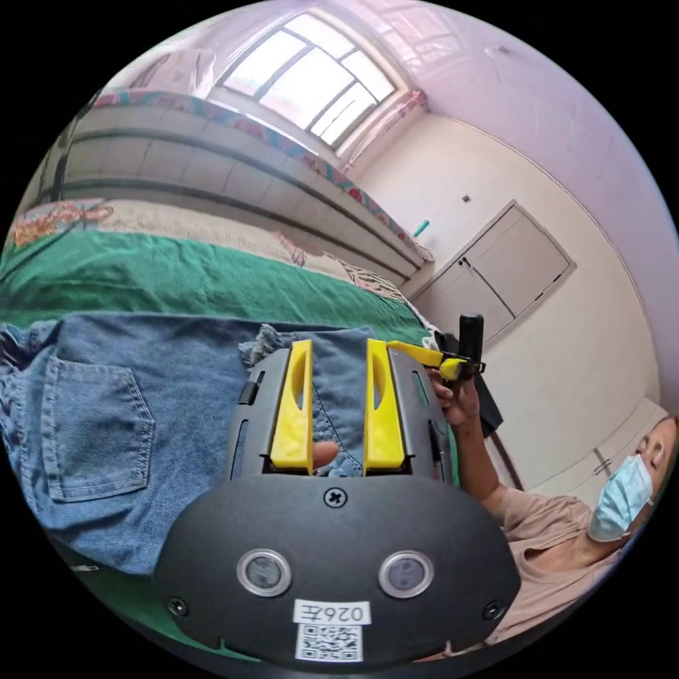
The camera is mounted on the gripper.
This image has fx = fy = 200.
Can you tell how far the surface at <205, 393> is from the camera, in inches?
8.0 in.
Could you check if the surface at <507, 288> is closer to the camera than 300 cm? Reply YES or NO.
YES.
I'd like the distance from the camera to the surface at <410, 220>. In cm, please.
244.1 cm.
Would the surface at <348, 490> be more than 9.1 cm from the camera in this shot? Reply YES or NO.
NO.
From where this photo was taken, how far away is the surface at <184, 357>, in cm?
20.9 cm.
